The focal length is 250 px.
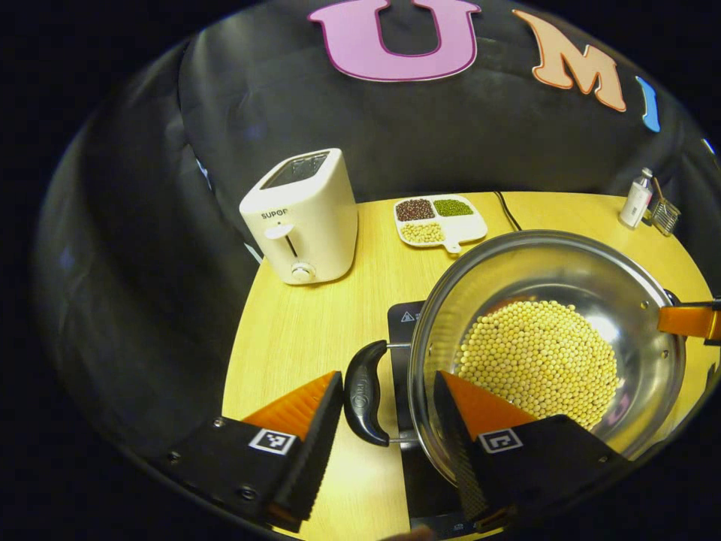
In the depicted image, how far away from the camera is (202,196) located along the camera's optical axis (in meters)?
0.421

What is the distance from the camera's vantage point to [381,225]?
436 mm

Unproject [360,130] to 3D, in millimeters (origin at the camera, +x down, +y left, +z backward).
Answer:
(-294, 9, -375)

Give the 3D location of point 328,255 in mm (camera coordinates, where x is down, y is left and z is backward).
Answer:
(-23, 43, -316)

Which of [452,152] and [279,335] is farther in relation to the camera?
[452,152]

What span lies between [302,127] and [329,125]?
0.173 ft

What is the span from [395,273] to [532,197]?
39.6cm

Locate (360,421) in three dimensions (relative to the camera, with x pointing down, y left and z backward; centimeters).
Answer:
(9.7, 0.3, -11.1)

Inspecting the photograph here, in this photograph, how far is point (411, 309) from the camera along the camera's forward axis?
0.248m

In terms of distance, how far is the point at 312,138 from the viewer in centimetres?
39.2

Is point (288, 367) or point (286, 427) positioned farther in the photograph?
point (288, 367)

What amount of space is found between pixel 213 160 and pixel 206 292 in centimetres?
33.3

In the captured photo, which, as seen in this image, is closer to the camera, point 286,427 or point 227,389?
point 286,427

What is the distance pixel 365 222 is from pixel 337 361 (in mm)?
295

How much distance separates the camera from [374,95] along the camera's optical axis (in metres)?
0.313

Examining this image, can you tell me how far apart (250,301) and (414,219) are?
32.3 centimetres

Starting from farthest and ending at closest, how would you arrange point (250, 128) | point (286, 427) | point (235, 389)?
point (250, 128), point (235, 389), point (286, 427)

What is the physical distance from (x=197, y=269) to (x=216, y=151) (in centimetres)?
29.0

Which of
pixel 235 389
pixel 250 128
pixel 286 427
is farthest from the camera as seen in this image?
pixel 250 128

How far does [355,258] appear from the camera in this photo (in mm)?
388

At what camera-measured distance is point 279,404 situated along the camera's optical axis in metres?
0.100

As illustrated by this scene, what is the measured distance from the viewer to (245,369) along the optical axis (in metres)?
0.272

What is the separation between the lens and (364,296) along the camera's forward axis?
1.076ft
